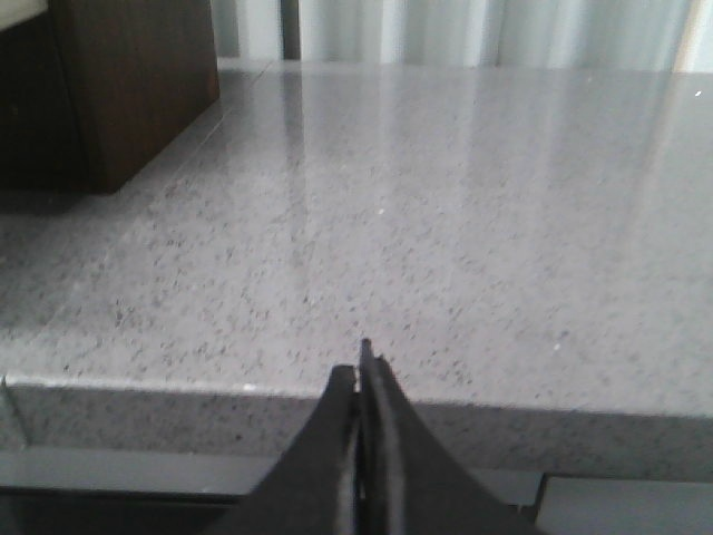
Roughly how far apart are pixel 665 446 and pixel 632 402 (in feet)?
0.072

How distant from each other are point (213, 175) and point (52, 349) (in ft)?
0.631

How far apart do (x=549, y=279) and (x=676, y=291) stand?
6.3cm

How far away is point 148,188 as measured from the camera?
37.4cm

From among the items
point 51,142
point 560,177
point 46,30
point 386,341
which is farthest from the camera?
point 560,177

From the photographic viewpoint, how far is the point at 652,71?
74.9cm

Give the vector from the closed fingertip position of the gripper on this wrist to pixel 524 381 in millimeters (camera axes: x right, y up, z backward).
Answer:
(66, -19, -106)

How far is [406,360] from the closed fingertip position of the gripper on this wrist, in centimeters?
11.8

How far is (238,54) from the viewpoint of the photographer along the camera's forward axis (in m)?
0.760

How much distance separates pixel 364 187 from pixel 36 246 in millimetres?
205

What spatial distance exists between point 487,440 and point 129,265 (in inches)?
7.79

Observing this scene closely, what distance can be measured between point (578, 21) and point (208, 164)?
56.6 cm

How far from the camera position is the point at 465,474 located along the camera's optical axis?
0.074 metres

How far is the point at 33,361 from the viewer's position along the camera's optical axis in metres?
0.226

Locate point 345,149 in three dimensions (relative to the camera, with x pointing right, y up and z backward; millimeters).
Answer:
(-6, 87, -454)

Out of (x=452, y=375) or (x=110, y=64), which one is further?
(x=110, y=64)

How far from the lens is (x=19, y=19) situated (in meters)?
0.282

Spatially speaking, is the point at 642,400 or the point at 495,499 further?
the point at 642,400

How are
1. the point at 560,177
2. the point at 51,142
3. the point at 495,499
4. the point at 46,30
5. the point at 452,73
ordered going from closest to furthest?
the point at 495,499 → the point at 46,30 → the point at 51,142 → the point at 560,177 → the point at 452,73

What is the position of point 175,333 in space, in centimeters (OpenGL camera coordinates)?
(-7.9, -3.5, -24.4)

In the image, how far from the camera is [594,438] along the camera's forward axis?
216 mm

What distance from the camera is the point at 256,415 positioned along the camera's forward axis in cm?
22.0

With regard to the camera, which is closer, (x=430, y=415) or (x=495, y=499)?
(x=495, y=499)

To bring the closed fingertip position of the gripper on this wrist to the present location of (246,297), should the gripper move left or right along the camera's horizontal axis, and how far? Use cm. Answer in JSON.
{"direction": "left", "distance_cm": 5.5}

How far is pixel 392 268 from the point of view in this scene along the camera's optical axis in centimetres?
29.6

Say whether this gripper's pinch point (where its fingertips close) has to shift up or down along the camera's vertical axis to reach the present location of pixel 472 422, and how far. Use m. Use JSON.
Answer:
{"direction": "down", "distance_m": 0.034}

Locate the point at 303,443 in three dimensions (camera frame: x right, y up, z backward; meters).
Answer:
(-0.007, -0.028, -0.082)
